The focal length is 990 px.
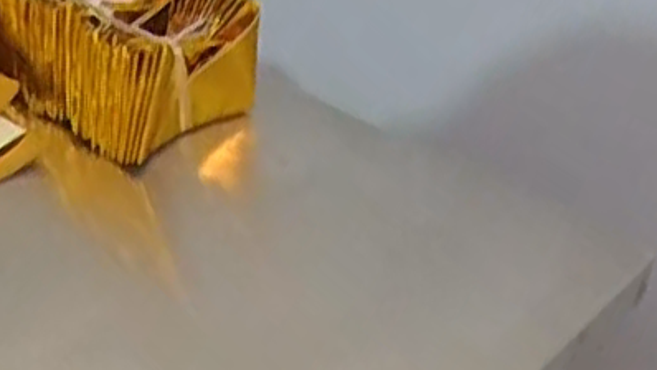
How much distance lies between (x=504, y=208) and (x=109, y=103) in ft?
0.720

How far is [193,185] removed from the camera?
1.823 ft

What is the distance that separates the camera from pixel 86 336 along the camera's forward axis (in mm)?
420

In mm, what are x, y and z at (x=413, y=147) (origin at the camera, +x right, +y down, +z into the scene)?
(50, -22, 579)

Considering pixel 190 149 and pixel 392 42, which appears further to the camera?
pixel 392 42

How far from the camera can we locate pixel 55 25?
1.777 ft

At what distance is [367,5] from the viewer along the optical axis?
37.55 inches

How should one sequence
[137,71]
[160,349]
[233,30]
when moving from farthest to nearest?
[233,30]
[137,71]
[160,349]

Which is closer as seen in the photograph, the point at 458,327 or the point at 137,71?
the point at 458,327

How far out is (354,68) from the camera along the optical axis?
3.452 feet

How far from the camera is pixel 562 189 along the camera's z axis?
896 millimetres

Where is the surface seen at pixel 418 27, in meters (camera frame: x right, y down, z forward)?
(0.086, -0.151, 0.938)

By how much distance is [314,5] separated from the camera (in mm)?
1000

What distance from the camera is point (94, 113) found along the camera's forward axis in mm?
541

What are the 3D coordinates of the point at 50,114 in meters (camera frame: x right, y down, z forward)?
(-0.162, -0.041, 0.576)

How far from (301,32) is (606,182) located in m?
0.374

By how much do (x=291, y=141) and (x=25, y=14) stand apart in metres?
0.166

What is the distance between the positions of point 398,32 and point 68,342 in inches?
24.14

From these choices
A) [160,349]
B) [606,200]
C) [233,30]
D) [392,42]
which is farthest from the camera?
[392,42]

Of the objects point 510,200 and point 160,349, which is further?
point 510,200

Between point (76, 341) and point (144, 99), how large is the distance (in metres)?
0.152

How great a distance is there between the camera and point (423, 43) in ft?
3.158

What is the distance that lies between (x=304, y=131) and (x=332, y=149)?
19 millimetres
